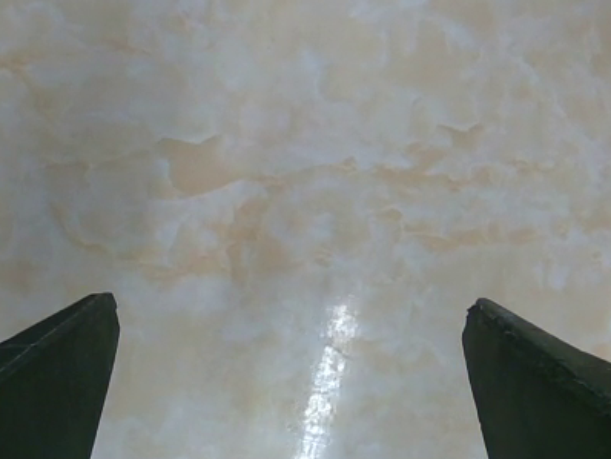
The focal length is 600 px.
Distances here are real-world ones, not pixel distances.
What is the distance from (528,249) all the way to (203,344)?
0.627 feet

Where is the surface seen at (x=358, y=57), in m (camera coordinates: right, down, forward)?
(0.028, -0.090, 0.316)

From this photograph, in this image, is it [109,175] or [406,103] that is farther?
[406,103]

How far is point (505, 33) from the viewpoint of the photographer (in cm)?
34.4

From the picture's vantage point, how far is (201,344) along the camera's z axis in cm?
28.7

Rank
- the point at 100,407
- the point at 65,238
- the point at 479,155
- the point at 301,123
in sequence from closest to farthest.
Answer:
the point at 100,407, the point at 65,238, the point at 301,123, the point at 479,155

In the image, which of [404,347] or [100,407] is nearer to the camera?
[100,407]

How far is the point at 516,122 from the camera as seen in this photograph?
34.5cm

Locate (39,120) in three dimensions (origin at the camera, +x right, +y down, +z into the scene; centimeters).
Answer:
(-12.0, -4.9, 26.6)

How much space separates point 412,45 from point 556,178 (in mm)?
116

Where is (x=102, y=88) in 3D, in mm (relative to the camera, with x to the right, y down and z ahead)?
(-94, -66, 275)

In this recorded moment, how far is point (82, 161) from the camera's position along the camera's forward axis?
27.2cm

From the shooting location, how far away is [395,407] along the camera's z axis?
318mm

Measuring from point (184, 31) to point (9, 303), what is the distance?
0.150 meters

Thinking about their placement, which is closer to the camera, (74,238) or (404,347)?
(74,238)

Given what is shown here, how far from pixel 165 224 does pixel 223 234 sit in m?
0.028

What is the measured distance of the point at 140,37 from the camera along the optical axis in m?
0.281

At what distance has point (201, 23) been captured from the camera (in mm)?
291

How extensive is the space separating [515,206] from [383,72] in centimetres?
10.7

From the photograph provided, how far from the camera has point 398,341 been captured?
0.319 m

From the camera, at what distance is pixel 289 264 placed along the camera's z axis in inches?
11.87

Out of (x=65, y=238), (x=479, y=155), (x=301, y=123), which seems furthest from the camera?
(x=479, y=155)

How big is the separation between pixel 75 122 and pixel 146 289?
8.4cm
